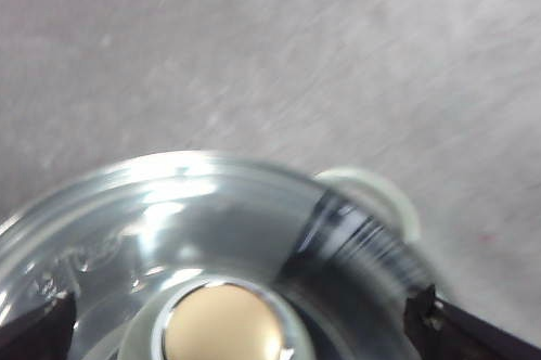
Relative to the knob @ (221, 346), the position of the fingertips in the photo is higher.
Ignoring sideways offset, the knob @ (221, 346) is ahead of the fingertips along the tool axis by 19 mm.
